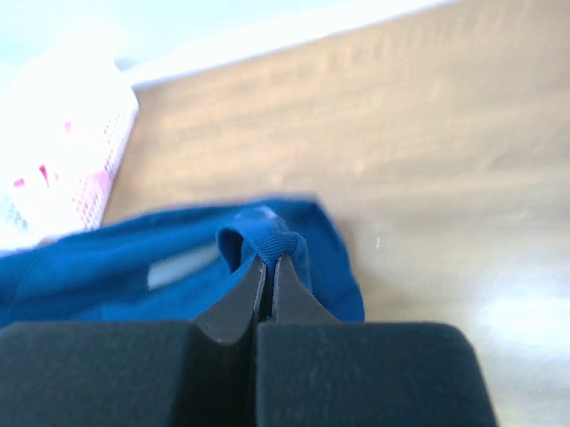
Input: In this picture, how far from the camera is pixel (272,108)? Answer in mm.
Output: Approximately 507 mm.
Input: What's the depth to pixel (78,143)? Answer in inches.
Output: Approximately 24 in.
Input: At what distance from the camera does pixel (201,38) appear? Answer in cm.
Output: Approximately 59 cm.
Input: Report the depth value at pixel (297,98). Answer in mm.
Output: Approximately 495 mm.
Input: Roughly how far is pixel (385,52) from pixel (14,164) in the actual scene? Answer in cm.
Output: Approximately 67 cm.
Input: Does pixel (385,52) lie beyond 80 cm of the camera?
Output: No.
